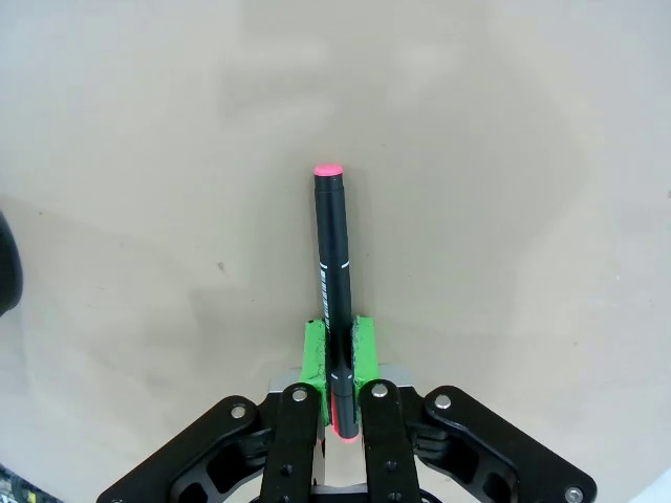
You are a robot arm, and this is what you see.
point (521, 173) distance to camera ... 12.2 centimeters
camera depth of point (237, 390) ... 17.2 centimeters
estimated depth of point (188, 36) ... 10.2 centimeters
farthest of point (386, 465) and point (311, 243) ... point (311, 243)
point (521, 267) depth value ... 14.0 centimeters
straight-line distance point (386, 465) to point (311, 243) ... 8.2 centimeters
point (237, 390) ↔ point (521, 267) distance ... 14.0 centimeters
